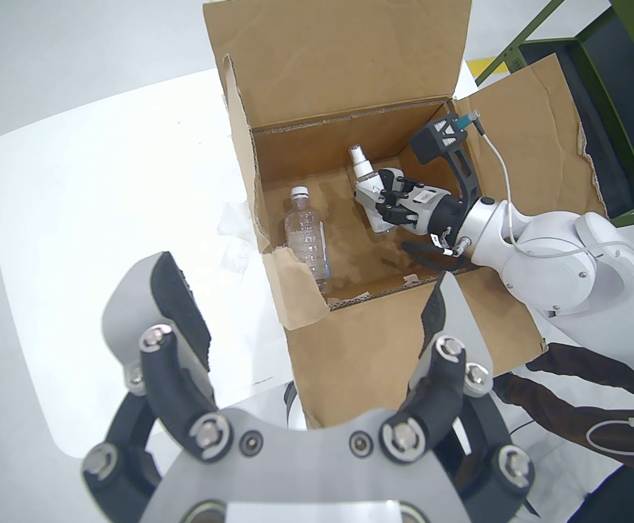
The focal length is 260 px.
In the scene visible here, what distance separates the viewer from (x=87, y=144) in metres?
0.42

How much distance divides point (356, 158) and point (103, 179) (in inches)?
17.14

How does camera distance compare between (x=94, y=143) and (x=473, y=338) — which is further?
(x=94, y=143)

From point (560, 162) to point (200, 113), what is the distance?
554 mm

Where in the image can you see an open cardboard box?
[339, 55]

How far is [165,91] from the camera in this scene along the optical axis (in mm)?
452

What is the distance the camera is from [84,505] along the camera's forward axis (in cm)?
84.6

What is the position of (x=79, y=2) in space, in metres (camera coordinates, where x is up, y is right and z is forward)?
(1.205, -1.101, 0.996)

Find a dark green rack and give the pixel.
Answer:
[594, 44]

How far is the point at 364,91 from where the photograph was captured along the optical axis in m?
0.31

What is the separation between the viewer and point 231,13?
0.676 feet

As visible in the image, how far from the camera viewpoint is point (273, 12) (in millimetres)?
216

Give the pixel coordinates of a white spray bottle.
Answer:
[364, 176]

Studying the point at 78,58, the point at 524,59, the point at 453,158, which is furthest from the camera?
the point at 78,58

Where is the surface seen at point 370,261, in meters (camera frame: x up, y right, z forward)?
(0.000, 0.097, 0.473)

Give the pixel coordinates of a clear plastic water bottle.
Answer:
(308,239)

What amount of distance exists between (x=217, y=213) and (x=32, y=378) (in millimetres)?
414

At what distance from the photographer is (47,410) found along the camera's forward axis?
1.227ft

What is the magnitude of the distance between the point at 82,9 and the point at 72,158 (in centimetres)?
130.7

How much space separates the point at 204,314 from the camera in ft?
1.41

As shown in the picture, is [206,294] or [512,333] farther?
[206,294]
